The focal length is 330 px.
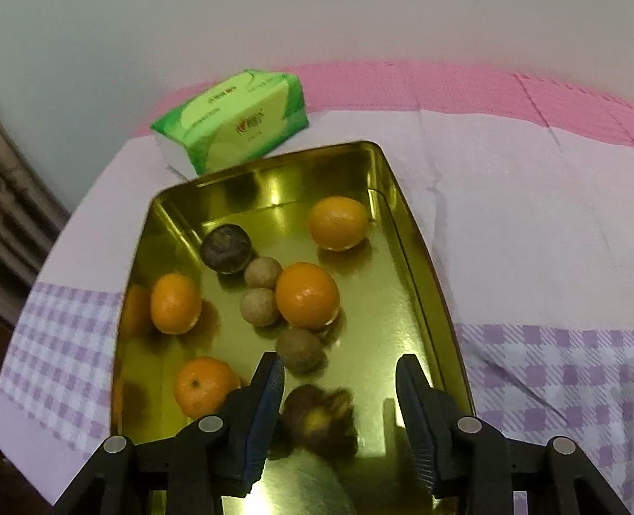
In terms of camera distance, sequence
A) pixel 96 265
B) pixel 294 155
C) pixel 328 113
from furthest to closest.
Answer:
pixel 328 113
pixel 96 265
pixel 294 155

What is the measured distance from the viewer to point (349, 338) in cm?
19.1

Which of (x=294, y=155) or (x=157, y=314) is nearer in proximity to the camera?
(x=157, y=314)

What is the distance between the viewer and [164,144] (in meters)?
0.297

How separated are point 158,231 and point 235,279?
71 millimetres

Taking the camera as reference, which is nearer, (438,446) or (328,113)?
(438,446)

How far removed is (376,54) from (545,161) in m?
0.288

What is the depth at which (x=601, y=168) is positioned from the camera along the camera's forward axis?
24.0cm

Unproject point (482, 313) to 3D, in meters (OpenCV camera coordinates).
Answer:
(0.101, 0.034, 0.183)

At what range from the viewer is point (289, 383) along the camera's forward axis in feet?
0.594

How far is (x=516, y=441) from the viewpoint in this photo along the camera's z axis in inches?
2.62

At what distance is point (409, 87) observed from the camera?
362 mm

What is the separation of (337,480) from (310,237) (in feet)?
0.537

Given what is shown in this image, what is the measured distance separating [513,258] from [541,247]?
0.028 metres

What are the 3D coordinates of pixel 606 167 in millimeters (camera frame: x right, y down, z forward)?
(305, -103, 240)

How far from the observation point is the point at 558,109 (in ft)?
1.009

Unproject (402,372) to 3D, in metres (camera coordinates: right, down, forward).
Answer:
(0.030, 0.040, 0.108)

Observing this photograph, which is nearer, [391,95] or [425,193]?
[425,193]

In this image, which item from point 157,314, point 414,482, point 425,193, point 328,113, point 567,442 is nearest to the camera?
point 567,442

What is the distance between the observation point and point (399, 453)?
148 millimetres

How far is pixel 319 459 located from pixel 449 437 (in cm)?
10.8

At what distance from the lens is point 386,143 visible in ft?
0.968

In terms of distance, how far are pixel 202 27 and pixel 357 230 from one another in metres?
0.447
